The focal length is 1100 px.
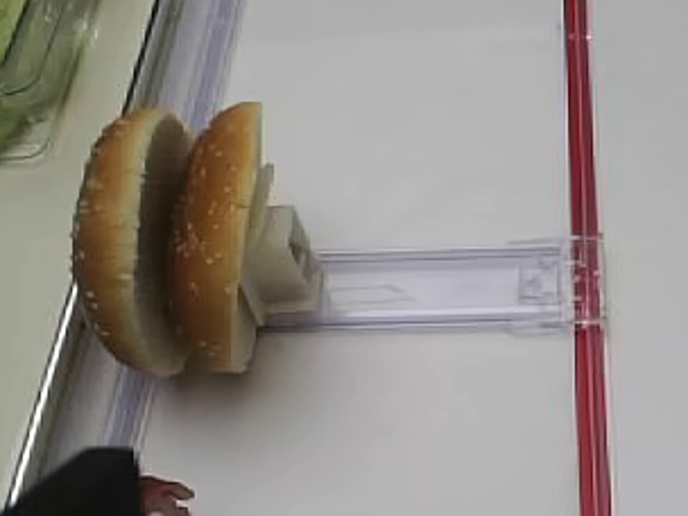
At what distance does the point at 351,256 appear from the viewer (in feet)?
1.426

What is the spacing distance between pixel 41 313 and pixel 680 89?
0.274 metres

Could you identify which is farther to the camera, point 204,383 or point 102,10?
point 102,10

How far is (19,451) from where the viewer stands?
410 millimetres

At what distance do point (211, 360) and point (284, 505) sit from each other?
5.5cm

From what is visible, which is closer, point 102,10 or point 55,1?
point 55,1

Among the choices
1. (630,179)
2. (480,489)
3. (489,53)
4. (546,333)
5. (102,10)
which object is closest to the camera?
(480,489)

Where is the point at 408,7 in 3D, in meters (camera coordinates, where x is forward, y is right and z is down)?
(0.515, 0.030, -0.117)

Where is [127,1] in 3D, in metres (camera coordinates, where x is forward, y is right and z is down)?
(0.548, -0.103, -0.124)

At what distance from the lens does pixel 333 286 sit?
0.428 metres

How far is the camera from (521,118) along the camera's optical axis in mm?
462

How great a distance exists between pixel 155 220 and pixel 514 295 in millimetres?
135

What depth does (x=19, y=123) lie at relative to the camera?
48.4 cm

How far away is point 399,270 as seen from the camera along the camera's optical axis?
16.80 inches

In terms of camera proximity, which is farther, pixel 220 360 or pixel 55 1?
pixel 55 1

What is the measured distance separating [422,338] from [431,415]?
0.105ft

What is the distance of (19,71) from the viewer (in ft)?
1.548

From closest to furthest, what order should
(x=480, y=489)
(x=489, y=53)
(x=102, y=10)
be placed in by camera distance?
(x=480, y=489) < (x=489, y=53) < (x=102, y=10)

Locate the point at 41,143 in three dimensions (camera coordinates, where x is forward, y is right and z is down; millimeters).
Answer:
(495, -128, -49)

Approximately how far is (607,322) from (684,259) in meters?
0.041

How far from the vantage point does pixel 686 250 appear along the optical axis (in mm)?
408

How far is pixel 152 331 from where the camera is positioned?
1.201ft

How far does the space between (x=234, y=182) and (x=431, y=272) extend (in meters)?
0.101
